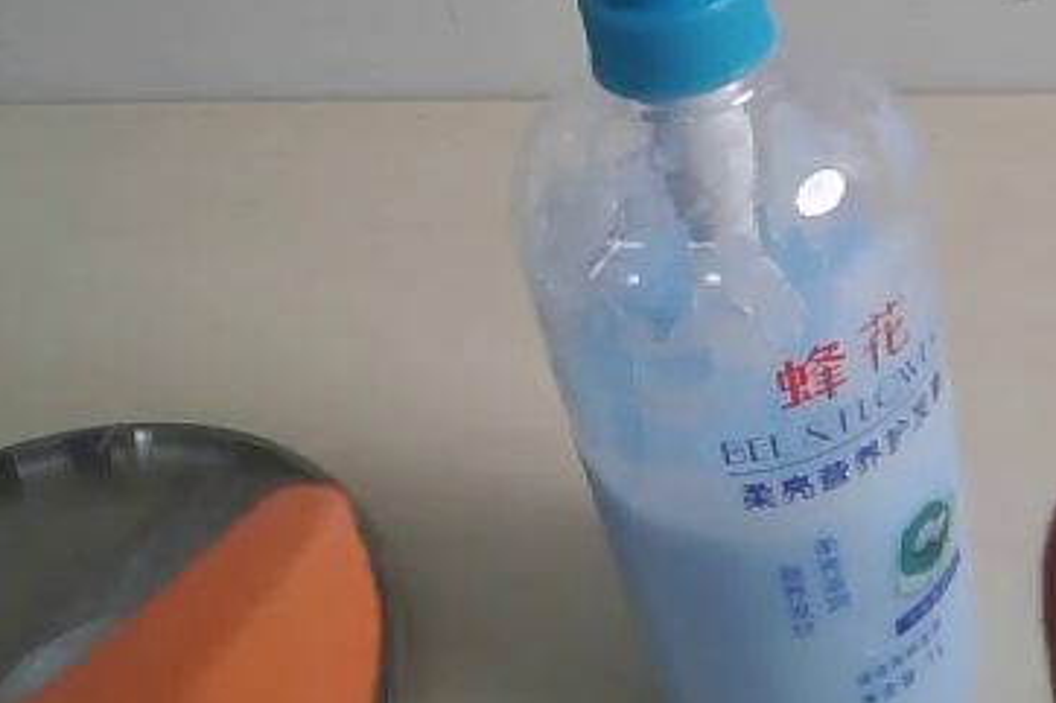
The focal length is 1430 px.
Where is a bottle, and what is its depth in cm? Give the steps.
Pixel: (745, 275)
Opposite edges: (528, 289), (924, 187)
Size in the image = √((924 − 528)² + (289 − 187)²) = 409 px
True size ≈ 8.2 cm
Distance = focal length × true size ÷ size in the image = 1430 × 8.2 ÷ 409 = 28.7 cm
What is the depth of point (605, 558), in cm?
42.9
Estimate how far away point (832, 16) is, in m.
0.58
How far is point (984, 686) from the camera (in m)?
0.37
